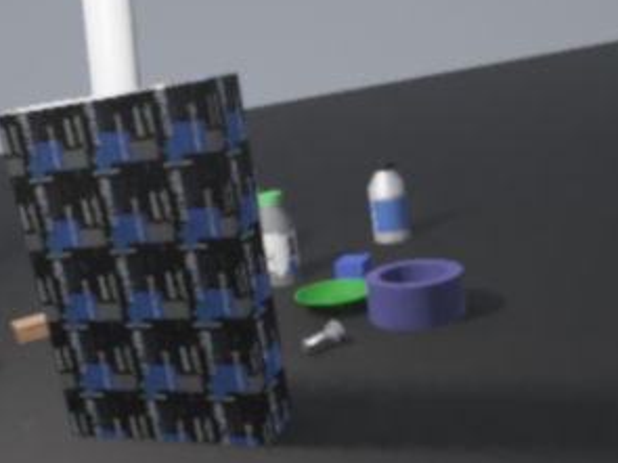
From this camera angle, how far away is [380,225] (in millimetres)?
1243

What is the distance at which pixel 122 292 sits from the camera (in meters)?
0.64

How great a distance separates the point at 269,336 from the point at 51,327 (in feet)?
0.64

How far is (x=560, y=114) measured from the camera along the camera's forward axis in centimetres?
248.7

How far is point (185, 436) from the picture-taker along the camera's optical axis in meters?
0.65

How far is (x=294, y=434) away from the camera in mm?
645

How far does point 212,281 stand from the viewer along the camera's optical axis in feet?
1.99

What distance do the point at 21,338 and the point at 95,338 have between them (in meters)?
0.38

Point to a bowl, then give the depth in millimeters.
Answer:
[334, 292], 993 millimeters

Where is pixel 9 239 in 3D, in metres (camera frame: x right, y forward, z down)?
(-0.692, 1.790, 0.017)

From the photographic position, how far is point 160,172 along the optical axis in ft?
1.97

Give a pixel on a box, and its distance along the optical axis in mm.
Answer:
(151,262), 621 mm

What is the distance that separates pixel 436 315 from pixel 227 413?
0.978ft

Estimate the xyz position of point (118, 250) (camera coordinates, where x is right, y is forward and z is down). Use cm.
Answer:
(-15.3, 62.9, 1.5)

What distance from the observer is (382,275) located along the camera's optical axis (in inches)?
35.87
